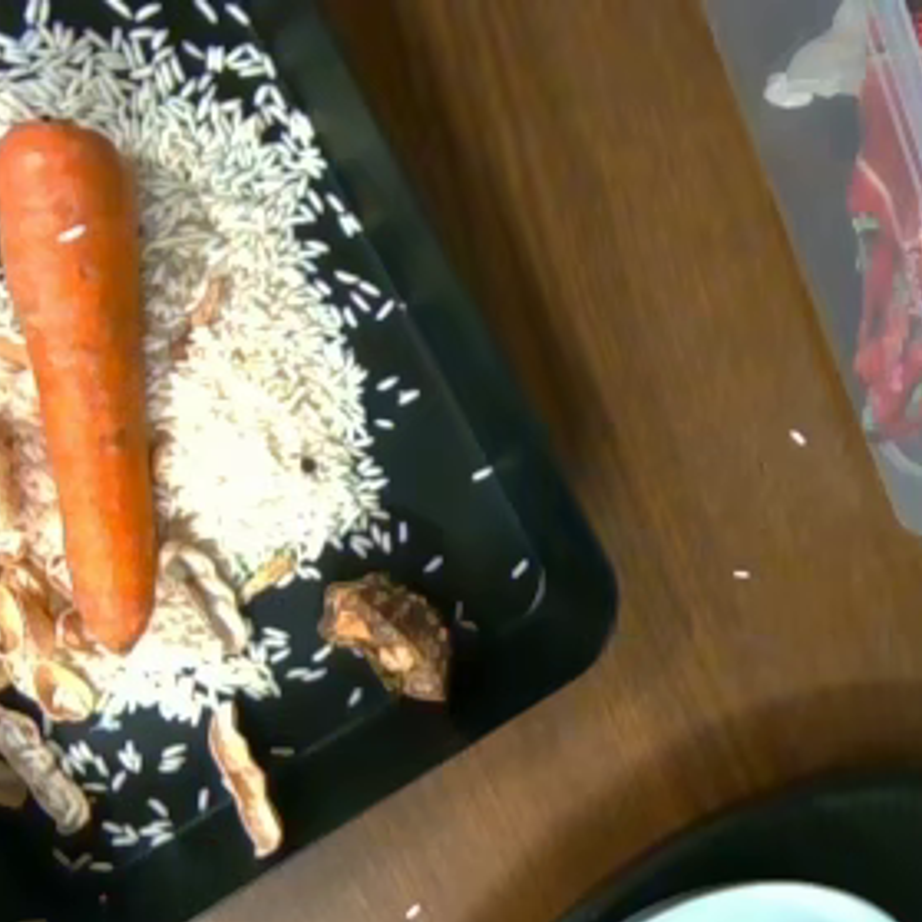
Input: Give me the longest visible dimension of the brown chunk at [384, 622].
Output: roughly 0.042 m
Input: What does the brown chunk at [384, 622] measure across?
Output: roughly 0.024 m
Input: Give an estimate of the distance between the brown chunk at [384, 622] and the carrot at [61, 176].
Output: roughly 0.137 m
